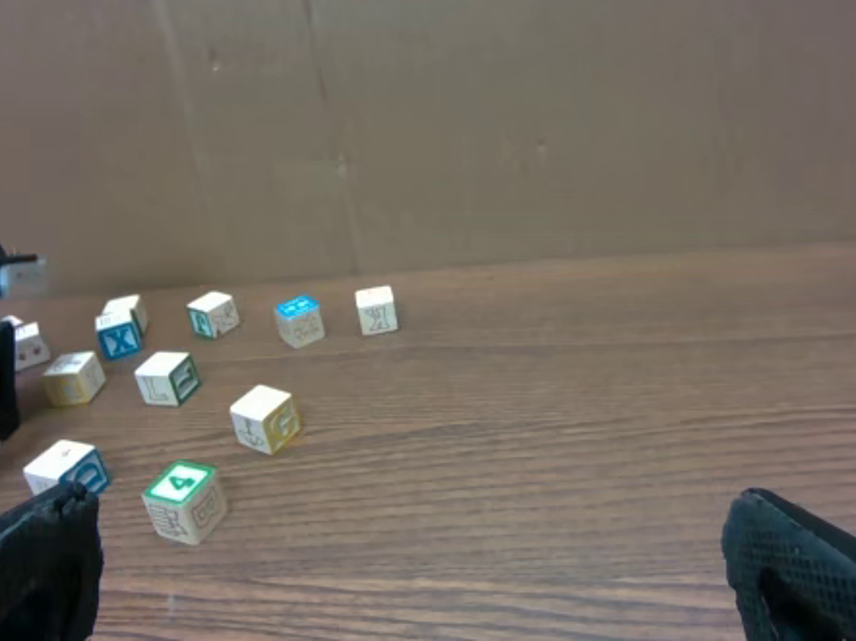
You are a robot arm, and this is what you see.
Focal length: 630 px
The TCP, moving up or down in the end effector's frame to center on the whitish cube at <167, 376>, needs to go 18 centimeters down.
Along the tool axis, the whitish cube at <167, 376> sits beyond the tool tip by 32 centimeters.
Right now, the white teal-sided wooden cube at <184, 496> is 28 centimeters from the gripper tips.
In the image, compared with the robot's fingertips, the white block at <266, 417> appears higher.
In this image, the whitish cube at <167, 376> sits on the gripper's left.
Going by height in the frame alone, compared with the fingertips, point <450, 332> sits higher.
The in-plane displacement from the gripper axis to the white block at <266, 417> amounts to 10 centimeters left and 17 centimeters down.
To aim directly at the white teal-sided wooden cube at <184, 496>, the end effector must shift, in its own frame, down.
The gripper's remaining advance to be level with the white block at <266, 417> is 25 centimeters.
